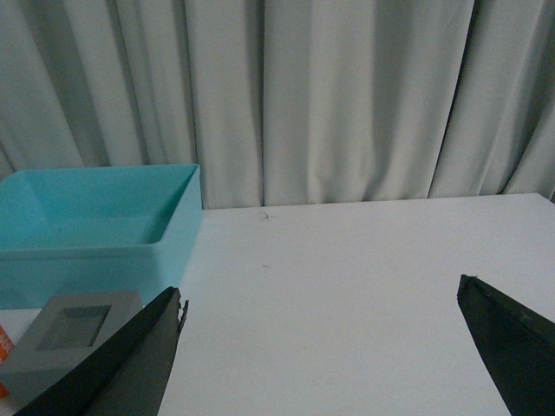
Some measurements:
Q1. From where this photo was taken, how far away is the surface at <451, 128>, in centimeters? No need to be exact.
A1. 61 centimeters.

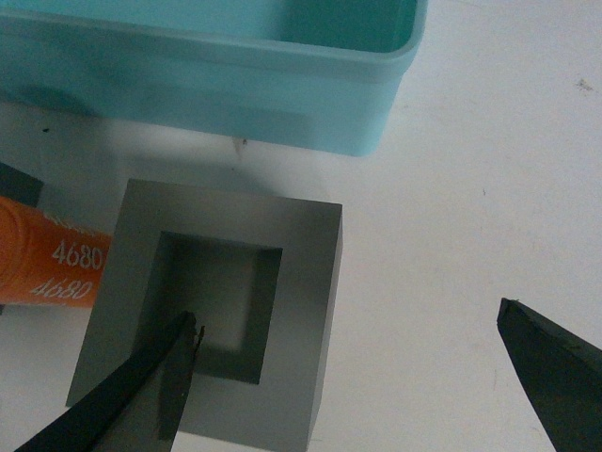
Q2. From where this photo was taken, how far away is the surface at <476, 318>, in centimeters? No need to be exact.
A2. 21 centimeters.

